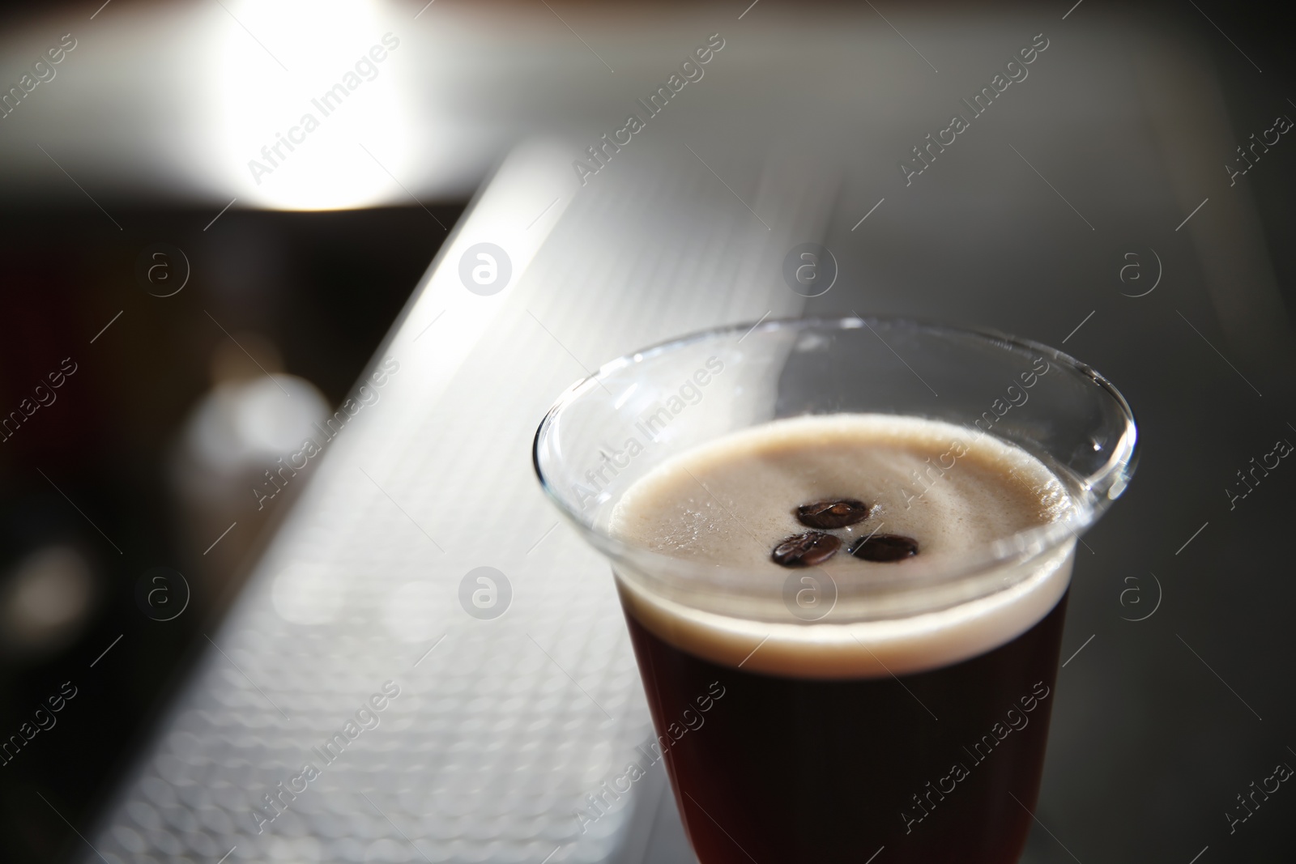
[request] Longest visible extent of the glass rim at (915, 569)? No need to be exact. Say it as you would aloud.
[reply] eighty-two millimetres
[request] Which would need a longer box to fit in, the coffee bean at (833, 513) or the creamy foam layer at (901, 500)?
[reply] the creamy foam layer
